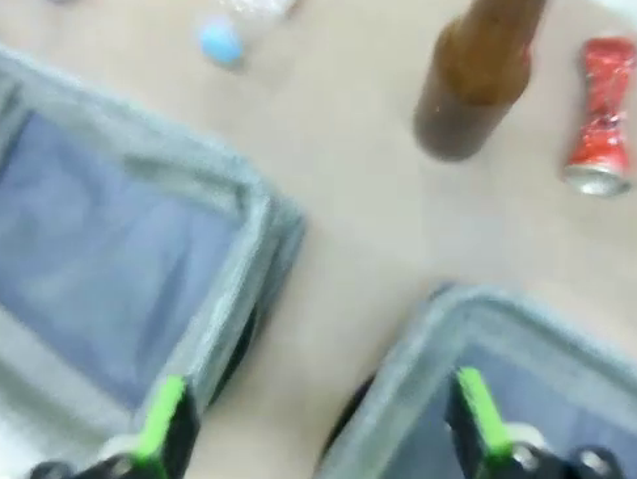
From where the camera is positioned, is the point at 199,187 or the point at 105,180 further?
the point at 105,180

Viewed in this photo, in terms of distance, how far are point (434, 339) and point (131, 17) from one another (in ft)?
1.187

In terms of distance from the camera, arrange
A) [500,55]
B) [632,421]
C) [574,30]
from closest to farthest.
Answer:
[500,55] → [632,421] → [574,30]

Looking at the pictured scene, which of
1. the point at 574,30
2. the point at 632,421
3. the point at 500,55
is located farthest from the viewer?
the point at 574,30

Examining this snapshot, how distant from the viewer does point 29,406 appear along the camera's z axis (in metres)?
0.274

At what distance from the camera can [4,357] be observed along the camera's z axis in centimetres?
32.1

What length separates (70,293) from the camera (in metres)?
0.336

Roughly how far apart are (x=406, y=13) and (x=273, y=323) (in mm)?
262

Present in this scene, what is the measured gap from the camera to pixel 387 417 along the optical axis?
0.301 m

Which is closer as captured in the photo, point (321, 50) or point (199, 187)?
point (199, 187)

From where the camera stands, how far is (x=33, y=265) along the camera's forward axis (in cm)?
33.9

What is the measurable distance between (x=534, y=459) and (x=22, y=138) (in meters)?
0.424

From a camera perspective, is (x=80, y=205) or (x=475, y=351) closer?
(x=475, y=351)

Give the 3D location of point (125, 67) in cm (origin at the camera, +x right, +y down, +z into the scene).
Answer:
(-16.3, -14.6, 36.1)

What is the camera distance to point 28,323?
334 millimetres

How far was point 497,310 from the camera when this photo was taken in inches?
11.51

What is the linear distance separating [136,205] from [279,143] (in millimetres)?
116

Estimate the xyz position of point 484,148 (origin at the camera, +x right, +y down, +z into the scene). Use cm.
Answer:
(12.2, -6.7, 33.1)

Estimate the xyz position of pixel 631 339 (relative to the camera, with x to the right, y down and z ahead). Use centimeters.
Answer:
(24.0, 7.5, 30.3)

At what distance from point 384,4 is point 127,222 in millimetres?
266

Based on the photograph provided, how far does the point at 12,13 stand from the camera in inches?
15.05

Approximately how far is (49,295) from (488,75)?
0.346 m

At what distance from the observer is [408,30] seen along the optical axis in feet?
1.138
